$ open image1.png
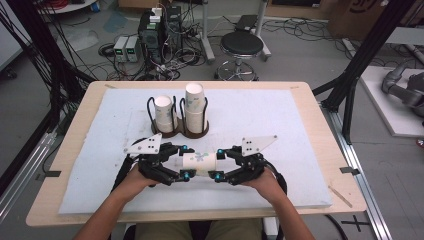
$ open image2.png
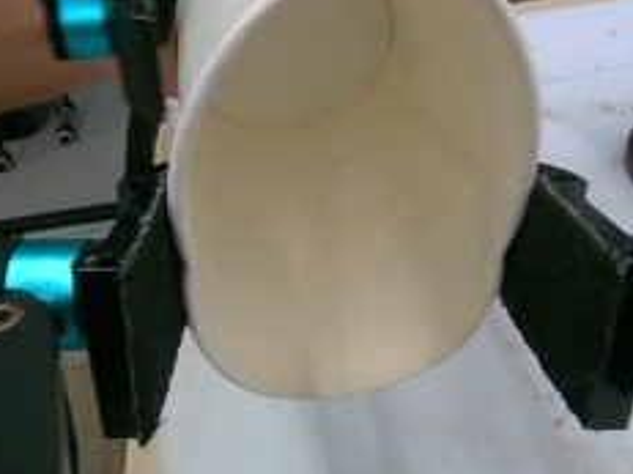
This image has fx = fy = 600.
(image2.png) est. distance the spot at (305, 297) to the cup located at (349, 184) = 3.8 centimeters
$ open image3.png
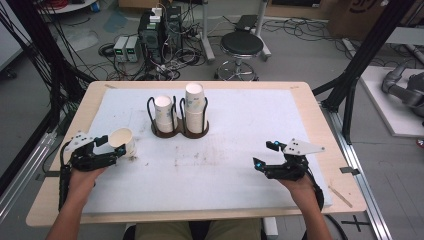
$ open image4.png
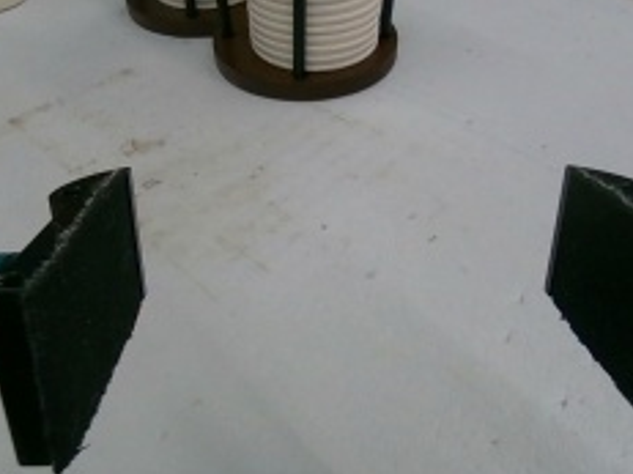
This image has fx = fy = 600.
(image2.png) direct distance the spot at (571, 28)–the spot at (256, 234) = 45.6 centimeters
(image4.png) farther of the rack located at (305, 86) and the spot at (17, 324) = the rack located at (305, 86)
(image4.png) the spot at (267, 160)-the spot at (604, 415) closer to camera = the spot at (604, 415)
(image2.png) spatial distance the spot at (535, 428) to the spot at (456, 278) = 12.2 centimeters
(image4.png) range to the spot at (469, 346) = 20.7 centimeters
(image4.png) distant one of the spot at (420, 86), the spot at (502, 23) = the spot at (502, 23)
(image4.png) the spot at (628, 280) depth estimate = 9.2 centimeters
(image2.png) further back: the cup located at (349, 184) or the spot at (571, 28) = the spot at (571, 28)
